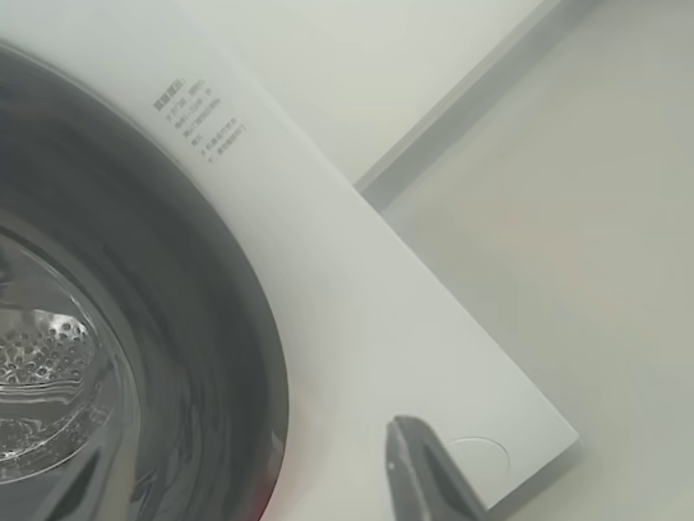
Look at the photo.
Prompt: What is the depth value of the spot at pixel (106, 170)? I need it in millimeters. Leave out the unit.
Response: 298

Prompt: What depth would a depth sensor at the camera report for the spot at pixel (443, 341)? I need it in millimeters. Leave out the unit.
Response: 446

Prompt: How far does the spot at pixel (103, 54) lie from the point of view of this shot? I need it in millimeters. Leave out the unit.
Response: 313

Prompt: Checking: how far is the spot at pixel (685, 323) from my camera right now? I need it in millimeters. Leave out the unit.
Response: 580

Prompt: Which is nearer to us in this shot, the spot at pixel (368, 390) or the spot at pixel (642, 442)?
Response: spot at pixel (368, 390)

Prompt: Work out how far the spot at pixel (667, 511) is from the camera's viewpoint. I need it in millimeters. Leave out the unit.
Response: 494

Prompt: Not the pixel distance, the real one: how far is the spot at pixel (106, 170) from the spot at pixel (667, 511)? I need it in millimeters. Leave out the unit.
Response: 477

